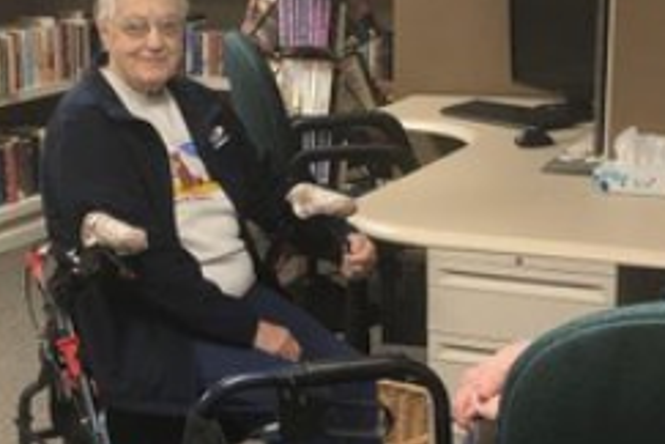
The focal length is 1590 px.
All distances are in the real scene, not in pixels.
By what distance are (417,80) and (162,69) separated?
6.18ft

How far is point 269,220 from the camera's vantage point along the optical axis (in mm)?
3294

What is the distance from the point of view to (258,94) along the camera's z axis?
379 centimetres

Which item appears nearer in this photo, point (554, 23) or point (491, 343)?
point (491, 343)

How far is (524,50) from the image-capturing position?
4.57 meters

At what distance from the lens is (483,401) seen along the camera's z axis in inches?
88.9

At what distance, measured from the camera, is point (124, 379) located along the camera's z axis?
111 inches

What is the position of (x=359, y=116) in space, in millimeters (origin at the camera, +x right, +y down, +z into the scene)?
(73, -282, 4296)

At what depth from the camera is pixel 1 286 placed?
210 inches

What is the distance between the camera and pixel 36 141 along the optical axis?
605 centimetres

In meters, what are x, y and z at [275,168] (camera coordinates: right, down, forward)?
(-0.12, -0.11, 3.40)

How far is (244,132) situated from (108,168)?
1.55 feet

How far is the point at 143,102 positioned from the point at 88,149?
0.84ft

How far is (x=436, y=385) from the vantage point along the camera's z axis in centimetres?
225

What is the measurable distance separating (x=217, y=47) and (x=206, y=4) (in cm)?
39

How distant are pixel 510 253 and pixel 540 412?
4.11ft

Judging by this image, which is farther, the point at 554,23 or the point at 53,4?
the point at 53,4

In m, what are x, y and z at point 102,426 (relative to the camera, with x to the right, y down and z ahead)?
(-0.40, 0.35, 2.73)

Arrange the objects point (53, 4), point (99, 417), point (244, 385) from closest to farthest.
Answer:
1. point (244, 385)
2. point (99, 417)
3. point (53, 4)

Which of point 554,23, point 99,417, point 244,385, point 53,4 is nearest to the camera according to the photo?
point 244,385

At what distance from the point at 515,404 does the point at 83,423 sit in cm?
125

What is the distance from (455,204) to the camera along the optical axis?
330 cm

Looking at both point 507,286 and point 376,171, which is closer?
point 507,286
